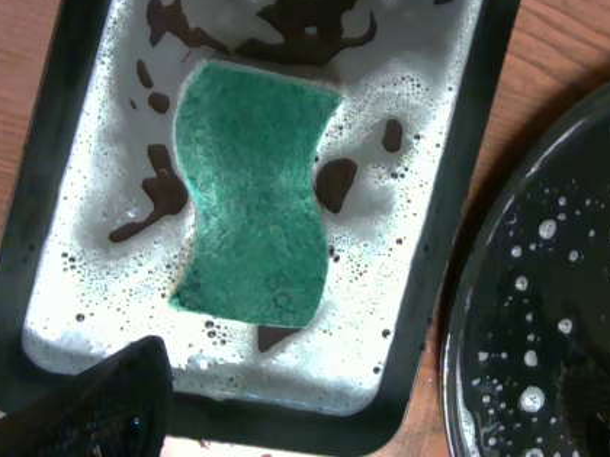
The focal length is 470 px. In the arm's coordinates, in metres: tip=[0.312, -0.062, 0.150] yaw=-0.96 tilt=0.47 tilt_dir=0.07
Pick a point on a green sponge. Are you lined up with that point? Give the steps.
Green sponge: at (254, 113)
Spot straight below the gripper: (293, 251)
Error right in the image ~ -0.018 m
Error up in the image ~ 0.064 m
Image right, in the arm's axes = (cos(yaw), sin(yaw)) = (cos(-0.96), sin(-0.96)) = (0.574, -0.819)
Image up, in the arm's axes = (-sin(yaw), cos(yaw)) = (0.819, 0.574)
Move = error right * image right + error up * image up = -0.018 * (0.574, -0.819) + 0.064 * (0.819, 0.574) = (0.042, 0.051) m
New position = tip + move = (0.312, -0.062) + (0.042, 0.051) = (0.354, -0.011) m
Distance to move = sqrt(0.042**2 + 0.051**2) = 0.066 m
Lined up (within 0.02 m)? 0.066 >= 0.02, so no
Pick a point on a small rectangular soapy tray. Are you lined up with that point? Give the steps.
Small rectangular soapy tray: at (12, 382)
Spot straight below the gripper: (293, 251)
Error right in the image ~ -0.119 m
Error up in the image ~ -0.053 m
Image right, in the arm's axes = (cos(yaw), sin(yaw)) = (cos(-0.96), sin(-0.96)) = (0.574, -0.819)
Image up, in the arm's axes = (-sin(yaw), cos(yaw)) = (0.819, 0.574)
Move = error right * image right + error up * image up = -0.119 * (0.574, -0.819) + (-0.053) * (0.819, 0.574) = (-0.112, 0.067) m
New position = tip + move = (0.312, -0.062) + (-0.112, 0.067) = (0.200, 0.005) m
Distance to move = sqrt((-0.112)**2 + 0.067**2) = 0.131 m
Lined up (within 0.02 m)? 0.131 >= 0.02, so no
